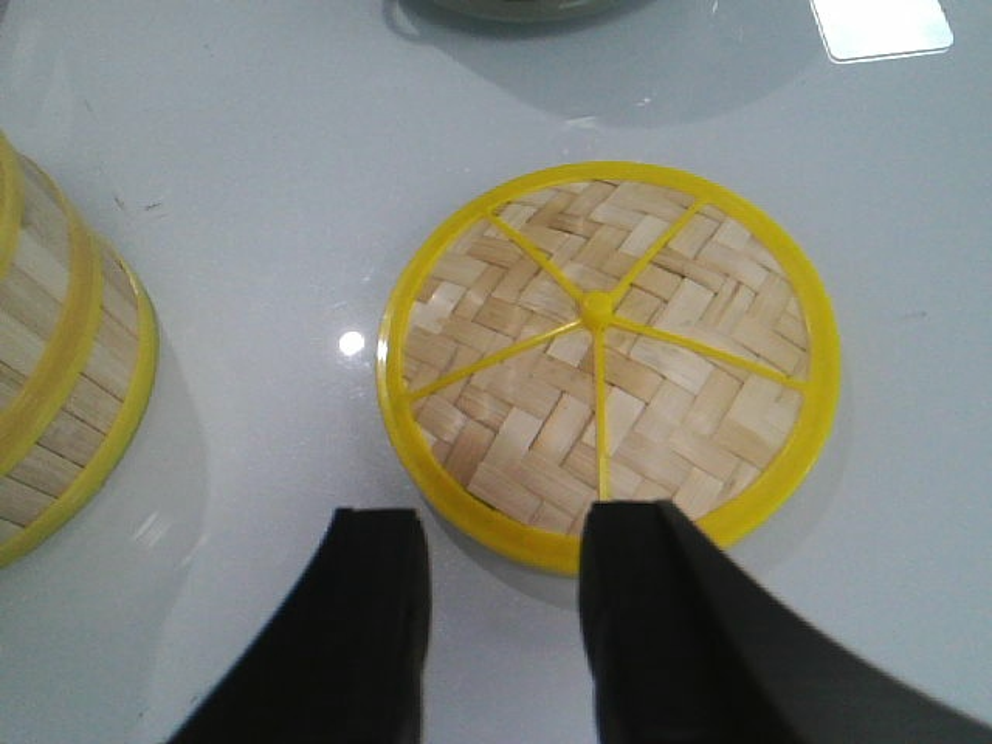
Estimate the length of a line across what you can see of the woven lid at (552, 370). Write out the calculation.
Real span ~ 21.6 cm
Opposite edges: (380, 401), (832, 322)
Span in the image = sqrt((832 - 380)**2 + (401 - 322)**2) = 459 px
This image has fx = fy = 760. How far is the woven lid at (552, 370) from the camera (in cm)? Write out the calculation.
Depth = focal length * real span / span in the image = 760 * 21.6 / 459 = 35.8 cm
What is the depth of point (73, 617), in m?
0.355
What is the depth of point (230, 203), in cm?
45.8
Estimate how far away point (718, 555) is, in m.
0.090
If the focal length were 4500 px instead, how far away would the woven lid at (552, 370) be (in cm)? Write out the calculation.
Depth = focal length * real span / span in the image = 4500 * 21.6 / 459 = 211.8 cm
